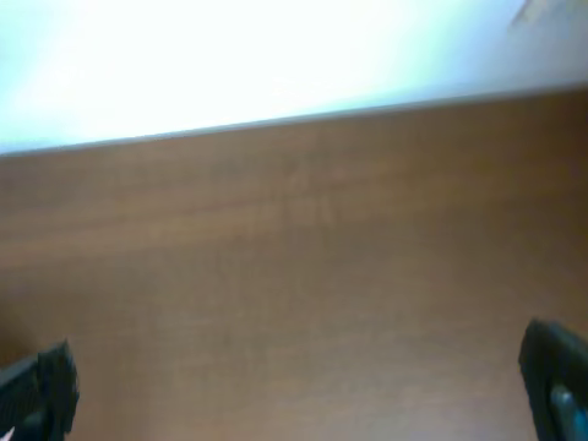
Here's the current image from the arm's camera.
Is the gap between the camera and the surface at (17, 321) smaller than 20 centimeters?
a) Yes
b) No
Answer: b
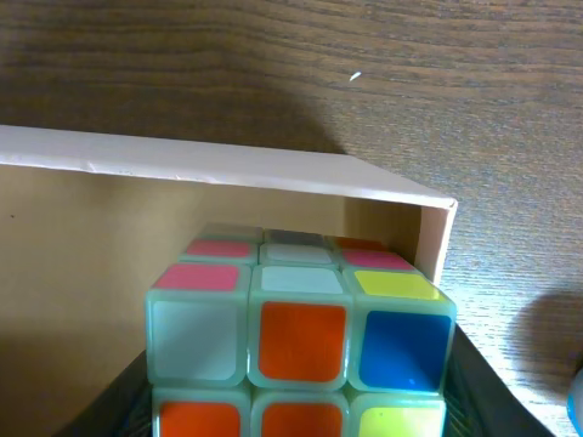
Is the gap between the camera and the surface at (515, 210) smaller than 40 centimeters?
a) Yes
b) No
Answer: a
